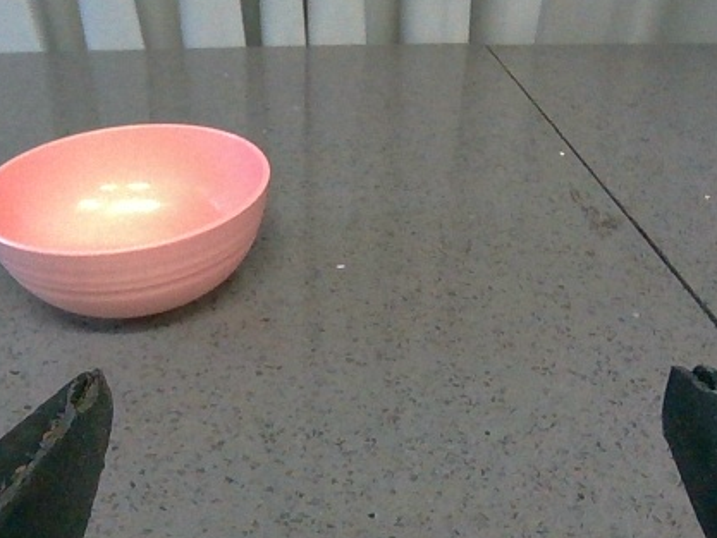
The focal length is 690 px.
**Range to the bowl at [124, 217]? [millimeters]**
I'd estimate 377 mm.

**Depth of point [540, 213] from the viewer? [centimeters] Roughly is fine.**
Roughly 41 cm.

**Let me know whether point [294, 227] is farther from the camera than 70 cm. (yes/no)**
no

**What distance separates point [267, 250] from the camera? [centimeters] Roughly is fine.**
Point [267, 250] sits about 37 cm away.

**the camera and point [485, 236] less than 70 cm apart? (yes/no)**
yes

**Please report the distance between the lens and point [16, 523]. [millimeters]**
Its depth is about 72 mm.

